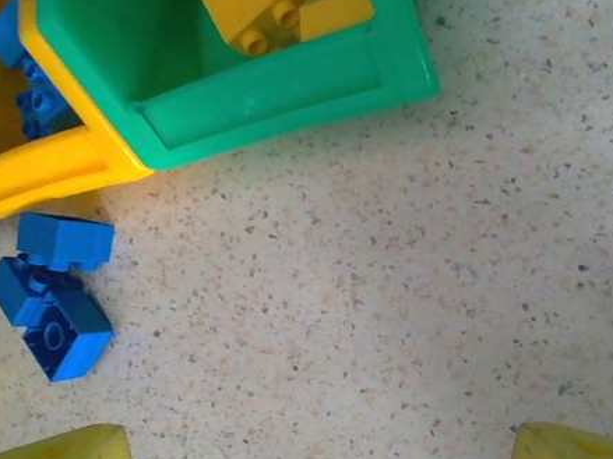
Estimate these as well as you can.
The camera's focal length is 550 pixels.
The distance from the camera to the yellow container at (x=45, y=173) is 24 cm.
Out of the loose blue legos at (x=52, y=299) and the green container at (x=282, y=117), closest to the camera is the green container.
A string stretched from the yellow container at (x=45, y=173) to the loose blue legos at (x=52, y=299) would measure 6 cm.
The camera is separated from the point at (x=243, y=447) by 23 cm.
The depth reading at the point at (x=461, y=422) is 18 cm.
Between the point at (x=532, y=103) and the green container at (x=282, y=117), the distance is 8 cm.
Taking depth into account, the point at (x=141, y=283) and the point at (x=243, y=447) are 9 cm apart.
